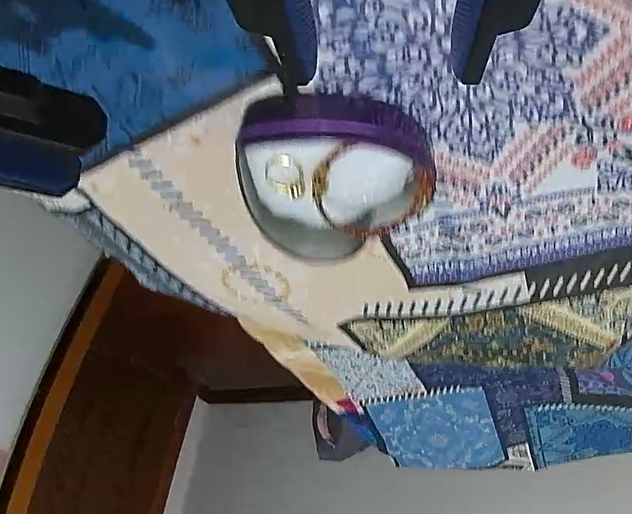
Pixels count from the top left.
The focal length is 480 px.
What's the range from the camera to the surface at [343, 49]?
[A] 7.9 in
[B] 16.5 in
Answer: A
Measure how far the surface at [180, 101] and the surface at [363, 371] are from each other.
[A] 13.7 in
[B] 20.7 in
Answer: B
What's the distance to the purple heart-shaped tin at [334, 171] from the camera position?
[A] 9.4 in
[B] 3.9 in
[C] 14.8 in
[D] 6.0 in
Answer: A
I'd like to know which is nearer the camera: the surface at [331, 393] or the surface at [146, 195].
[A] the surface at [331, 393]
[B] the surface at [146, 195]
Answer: B
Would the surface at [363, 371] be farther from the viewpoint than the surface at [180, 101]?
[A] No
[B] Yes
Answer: B
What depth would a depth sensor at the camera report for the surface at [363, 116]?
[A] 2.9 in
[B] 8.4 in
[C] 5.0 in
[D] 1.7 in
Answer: B
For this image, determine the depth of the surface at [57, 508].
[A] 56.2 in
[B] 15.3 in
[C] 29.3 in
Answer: A
